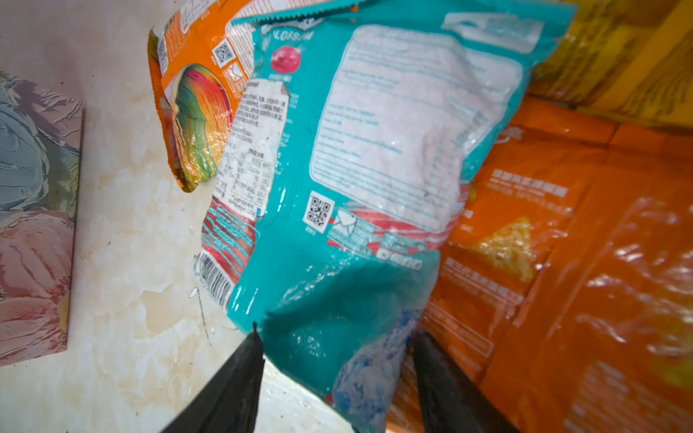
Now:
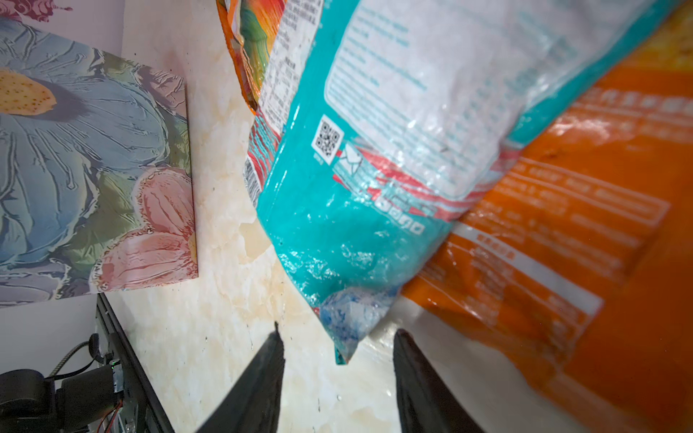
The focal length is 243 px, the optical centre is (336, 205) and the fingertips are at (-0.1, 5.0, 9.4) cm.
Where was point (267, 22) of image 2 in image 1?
[208, 109]
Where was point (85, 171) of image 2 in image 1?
out of view
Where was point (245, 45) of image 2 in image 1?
[179, 115]
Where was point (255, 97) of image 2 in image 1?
[187, 171]
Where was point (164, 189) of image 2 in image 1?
[31, 240]
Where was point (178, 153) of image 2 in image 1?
[61, 192]
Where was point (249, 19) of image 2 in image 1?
[187, 96]
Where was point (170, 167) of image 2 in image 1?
[45, 211]
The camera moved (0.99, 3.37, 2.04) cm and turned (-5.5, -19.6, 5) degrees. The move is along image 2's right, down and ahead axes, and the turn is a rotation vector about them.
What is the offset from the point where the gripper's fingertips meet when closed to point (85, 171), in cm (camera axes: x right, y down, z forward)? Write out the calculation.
In image 1: out of view, so can't triangulate
Estimated depth ≈ 18.0 cm
Right of the camera = (x - centre x) × depth / focal length = (85 - 336) × 18.0 / 243 = -18.6 cm
Down from the camera = (y - centre y) × depth / focal length = (171 - 205) × 18.0 / 243 = -2.5 cm
From the fingertips = (right, down, depth) - fingertips = (-18.6, -2.5, 18.0) - (-0.1, 5.0, 9.4) = (-18.5, -7.5, 8.6) cm
Is that point where the fingertips would close? no
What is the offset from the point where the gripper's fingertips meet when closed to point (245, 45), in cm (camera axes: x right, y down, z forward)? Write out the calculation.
In image 1: (179, 115)
Lens distortion: small
Corrected for the turn = (179, 115) rotated by (5.5, 19.6, -5) degrees = (268, 112)
Disparity in y = 112 - 45 = 67 px
Pixels from centre = 112 - 205 = -93 px
Depth = (focal length × move down - pixels from centre × move ahead) / disparity = (243 × 3.37 - (-93) × 2.04) / 67 = (818.91 - (-189.72)) / 67 = 1008.63 / 67 = 15.1 cm
Right of the camera ≈ -5.6 cm
Down from the camera ≈ -9.3 cm
From the fingertips = (right, down, depth) - fingertips = (-5.6, -9.3, 15.1) - (-0.1, 5.0, 9.4) = (-5.5, -14.3, 5.7) cm
Is that point where the fingertips would close? no
